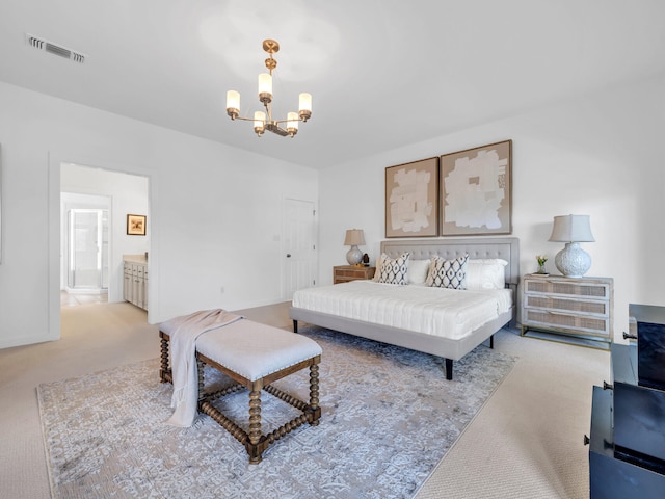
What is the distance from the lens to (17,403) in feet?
6.98

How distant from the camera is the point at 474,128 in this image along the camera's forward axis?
4.41 metres

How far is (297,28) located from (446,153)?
3.11 m

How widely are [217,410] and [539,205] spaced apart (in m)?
4.24

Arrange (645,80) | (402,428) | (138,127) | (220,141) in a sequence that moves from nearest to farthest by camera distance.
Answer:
(402,428), (645,80), (138,127), (220,141)

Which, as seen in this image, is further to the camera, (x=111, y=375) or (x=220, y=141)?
(x=220, y=141)

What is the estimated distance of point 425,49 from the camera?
2648 millimetres

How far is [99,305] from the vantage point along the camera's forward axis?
18.7 ft

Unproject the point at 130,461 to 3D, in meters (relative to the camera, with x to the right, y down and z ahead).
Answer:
(-1.04, 1.09, 1.57)

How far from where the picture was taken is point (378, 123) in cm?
425

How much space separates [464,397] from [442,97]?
3.13 meters

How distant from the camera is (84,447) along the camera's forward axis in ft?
5.46

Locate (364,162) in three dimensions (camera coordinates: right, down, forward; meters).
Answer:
(0.61, -1.67, 5.86)

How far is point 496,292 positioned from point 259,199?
414cm

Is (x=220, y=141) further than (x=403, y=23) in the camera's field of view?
Yes

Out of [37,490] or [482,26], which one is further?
[482,26]

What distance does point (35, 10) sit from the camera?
2.22m

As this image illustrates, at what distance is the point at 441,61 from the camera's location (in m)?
2.83

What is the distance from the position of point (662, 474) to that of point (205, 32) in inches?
138

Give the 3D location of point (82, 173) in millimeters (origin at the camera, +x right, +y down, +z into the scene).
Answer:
(-4602, -1406, 5609)

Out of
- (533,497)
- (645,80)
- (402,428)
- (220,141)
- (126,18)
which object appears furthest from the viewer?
(220,141)

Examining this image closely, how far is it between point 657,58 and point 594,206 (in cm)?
146

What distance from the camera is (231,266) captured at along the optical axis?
5.25m
